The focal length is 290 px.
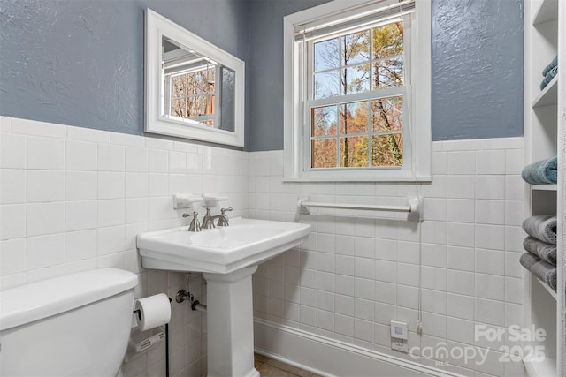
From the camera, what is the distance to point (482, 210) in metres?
1.29

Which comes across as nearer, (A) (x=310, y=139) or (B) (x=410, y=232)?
(B) (x=410, y=232)

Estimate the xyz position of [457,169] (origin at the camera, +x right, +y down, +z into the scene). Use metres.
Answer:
(0.81, -0.09, 1.33)

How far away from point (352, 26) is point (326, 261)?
4.44 ft

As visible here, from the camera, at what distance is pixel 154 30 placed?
51.6 inches

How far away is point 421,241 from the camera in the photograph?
1411 millimetres

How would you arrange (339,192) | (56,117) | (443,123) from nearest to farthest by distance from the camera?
(56,117) → (443,123) → (339,192)

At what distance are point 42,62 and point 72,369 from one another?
99 centimetres

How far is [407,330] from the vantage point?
1439 mm

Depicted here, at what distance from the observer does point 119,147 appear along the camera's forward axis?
1200mm

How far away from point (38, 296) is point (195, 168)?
86 centimetres

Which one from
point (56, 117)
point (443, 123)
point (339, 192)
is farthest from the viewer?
point (339, 192)

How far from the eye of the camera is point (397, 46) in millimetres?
1561

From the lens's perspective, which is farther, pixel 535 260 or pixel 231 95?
pixel 231 95

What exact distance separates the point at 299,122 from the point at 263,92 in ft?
1.06

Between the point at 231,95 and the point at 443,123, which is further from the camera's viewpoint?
the point at 231,95

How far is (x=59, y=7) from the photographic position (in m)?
1.01

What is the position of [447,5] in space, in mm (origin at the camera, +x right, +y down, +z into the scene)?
(776, -861, 1352)

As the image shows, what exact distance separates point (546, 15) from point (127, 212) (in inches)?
72.4

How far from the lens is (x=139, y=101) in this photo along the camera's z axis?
128 cm

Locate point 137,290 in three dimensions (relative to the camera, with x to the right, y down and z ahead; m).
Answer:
(-0.64, 0.45, 1.27)

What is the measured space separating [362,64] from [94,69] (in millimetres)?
1329

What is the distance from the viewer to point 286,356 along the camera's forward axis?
5.75ft
